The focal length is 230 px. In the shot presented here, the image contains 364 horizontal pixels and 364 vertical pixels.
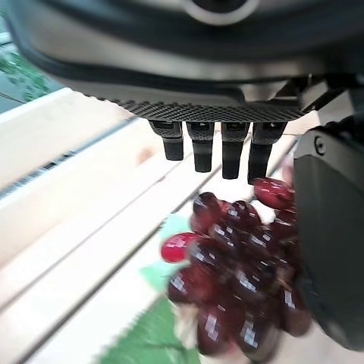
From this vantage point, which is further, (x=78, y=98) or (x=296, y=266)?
(x=78, y=98)

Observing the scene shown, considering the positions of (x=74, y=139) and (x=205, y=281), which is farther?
(x=74, y=139)

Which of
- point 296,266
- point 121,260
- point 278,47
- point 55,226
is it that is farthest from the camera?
point 55,226

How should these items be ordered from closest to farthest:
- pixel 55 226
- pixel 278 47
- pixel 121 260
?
pixel 278 47, pixel 121 260, pixel 55 226

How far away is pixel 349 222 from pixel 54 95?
1.062 ft

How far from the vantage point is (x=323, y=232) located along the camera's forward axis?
68mm

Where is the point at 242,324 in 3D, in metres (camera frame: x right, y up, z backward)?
(0.031, -0.075, -0.115)

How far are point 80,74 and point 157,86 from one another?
0.060ft

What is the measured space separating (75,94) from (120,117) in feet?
0.190

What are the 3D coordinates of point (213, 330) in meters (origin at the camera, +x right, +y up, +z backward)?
(0.016, -0.077, -0.116)

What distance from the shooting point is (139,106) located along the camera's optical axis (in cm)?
7.2

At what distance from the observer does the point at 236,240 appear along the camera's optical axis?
132mm

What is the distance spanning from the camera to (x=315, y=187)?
0.066 metres

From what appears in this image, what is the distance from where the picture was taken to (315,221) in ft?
0.230

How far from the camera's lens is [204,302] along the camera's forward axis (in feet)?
0.392

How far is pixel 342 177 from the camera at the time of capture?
0.055 meters

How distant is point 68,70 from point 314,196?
0.075 metres

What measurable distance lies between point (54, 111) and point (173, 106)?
0.271 metres

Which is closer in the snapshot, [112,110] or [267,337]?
[267,337]

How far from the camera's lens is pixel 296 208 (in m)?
0.081

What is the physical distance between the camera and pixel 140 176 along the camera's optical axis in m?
0.340

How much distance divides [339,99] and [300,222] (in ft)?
0.144

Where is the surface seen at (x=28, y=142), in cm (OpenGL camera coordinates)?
(-16.7, 4.2, -28.1)
